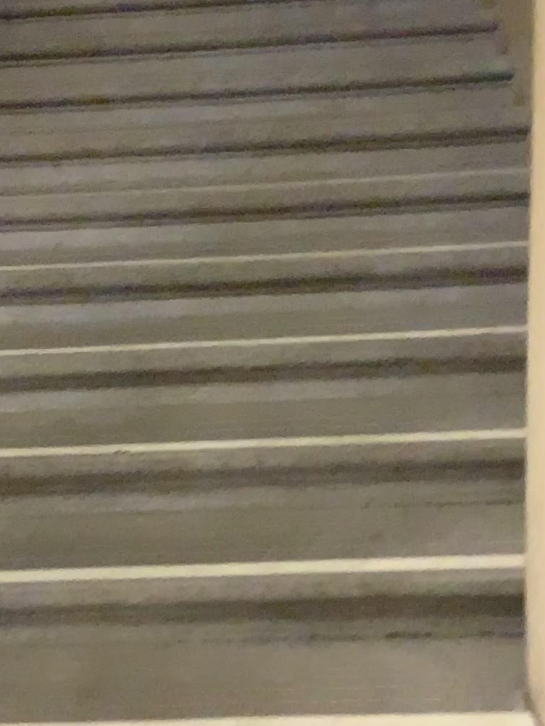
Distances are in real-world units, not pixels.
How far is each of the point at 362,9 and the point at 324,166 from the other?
110cm

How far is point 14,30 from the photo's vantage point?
14.3ft

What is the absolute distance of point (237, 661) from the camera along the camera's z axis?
2.14m

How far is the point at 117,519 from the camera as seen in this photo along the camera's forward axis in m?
2.43

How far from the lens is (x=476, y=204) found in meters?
3.31

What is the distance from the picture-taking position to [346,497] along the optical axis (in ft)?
8.09

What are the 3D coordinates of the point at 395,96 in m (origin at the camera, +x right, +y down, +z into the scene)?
(0.41, -0.89, 3.86)

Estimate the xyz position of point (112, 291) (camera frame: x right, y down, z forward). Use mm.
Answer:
(-425, -190, 3043)

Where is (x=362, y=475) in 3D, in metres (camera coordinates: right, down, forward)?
(0.20, 0.25, 2.51)

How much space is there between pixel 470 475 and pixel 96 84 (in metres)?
2.16

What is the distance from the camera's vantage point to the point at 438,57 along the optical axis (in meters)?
4.04

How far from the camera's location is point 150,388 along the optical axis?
2.75m

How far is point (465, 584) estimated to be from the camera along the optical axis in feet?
7.23

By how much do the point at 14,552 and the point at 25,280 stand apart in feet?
3.13

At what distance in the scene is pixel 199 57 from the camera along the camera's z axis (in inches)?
161
